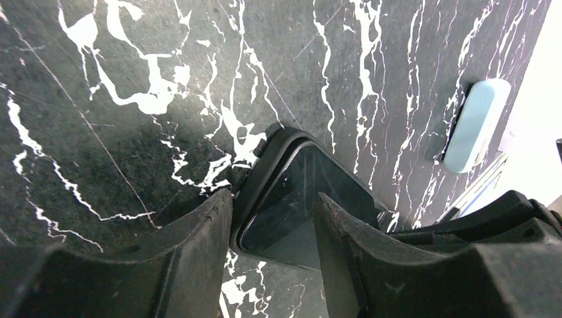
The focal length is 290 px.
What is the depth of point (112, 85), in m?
0.10
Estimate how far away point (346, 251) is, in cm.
7.7
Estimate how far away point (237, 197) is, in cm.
15.4
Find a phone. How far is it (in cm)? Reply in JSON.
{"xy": [297, 171], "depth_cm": 16.0}
